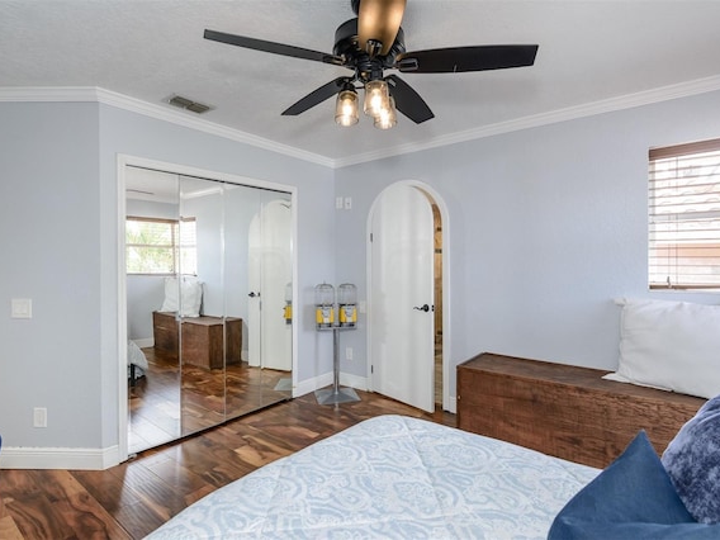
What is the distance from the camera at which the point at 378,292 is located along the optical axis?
12.6ft

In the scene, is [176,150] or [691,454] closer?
[691,454]

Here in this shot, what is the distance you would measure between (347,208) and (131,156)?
209 cm

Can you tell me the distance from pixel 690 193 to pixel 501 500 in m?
2.55

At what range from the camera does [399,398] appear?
12.0 feet

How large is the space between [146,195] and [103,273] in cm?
62

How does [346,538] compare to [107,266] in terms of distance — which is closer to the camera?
[346,538]

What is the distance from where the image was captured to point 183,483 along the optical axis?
2.32 meters

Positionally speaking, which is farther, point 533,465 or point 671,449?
point 533,465

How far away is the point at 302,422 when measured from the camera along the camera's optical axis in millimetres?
3218

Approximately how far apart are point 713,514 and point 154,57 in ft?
9.13

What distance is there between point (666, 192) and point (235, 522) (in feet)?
10.2

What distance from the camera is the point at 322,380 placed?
409 cm

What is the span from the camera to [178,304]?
9.41 ft

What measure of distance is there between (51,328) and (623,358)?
3.69 m

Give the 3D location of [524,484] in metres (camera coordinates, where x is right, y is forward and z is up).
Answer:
(0.50, 1.19, -0.66)

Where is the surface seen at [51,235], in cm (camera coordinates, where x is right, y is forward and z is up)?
(-200, 245, 23)

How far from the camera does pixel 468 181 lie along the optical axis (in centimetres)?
334

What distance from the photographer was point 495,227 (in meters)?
3.21

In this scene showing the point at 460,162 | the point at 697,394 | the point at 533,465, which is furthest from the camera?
the point at 460,162

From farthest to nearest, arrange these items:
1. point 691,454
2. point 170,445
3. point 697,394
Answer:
point 170,445 → point 697,394 → point 691,454

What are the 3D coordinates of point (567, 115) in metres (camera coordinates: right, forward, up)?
(1.51, 2.86, 1.13)

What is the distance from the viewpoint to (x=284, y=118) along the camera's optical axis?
2.98 metres
